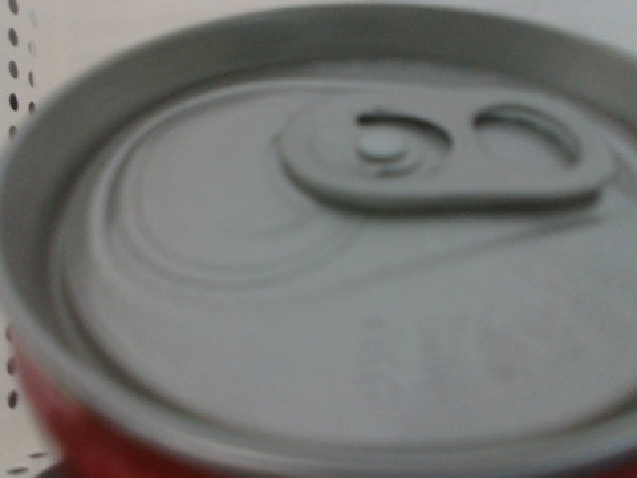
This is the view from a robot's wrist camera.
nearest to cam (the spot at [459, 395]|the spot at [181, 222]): the spot at [459, 395]
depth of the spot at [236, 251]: 25.2 cm
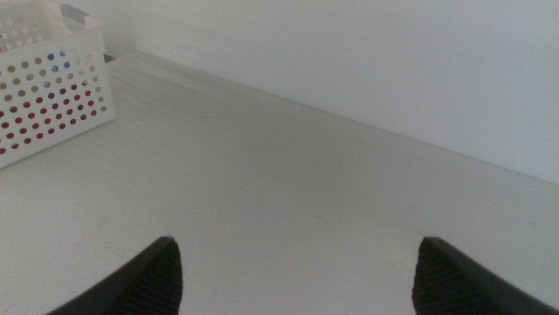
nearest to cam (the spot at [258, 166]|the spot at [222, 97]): the spot at [258, 166]
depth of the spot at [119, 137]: 57.7 cm
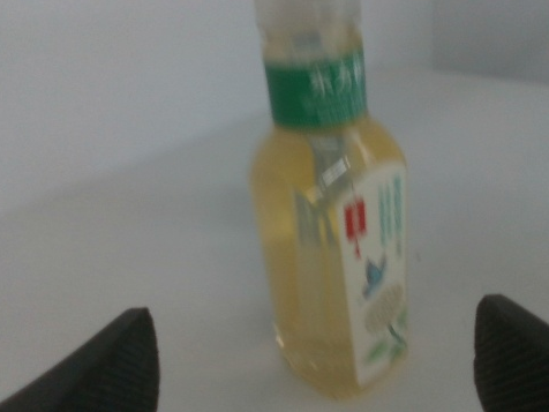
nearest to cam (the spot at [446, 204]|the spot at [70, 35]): the spot at [446, 204]
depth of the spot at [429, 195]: 45.5 cm
